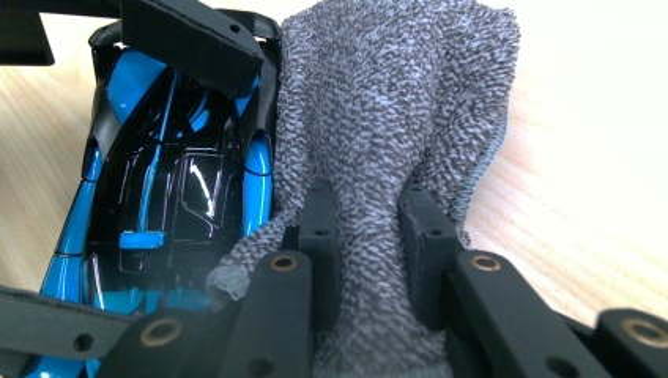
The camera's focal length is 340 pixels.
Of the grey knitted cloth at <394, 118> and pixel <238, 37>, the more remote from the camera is pixel <238, 37>.
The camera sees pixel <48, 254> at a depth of 123 millimetres.
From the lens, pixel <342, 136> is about 88 millimetres away.
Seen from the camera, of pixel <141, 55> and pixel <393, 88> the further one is pixel <141, 55>.
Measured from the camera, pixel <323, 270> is 68 millimetres away.
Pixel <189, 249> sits 95 millimetres from the camera.
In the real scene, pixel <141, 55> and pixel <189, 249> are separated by 78 millimetres, point to point.
